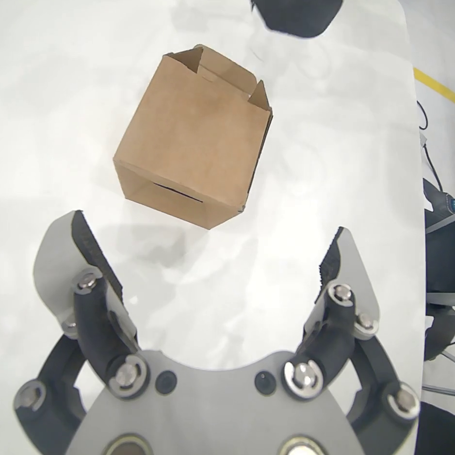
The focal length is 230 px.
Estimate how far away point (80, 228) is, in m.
0.09
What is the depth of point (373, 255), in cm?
27.4
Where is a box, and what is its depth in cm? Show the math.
Position in the image: (188, 151)
Edges: (135, 111), (258, 157)
Size in the image = √((258 − 135)² + (157 − 111)²) = 131 px
Physical size ≈ 7.8 cm
Distance from the camera = focal length × physical size ÷ size in the image = 230 × 7.8 ÷ 131 = 13.7 cm
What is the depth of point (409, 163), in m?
0.34
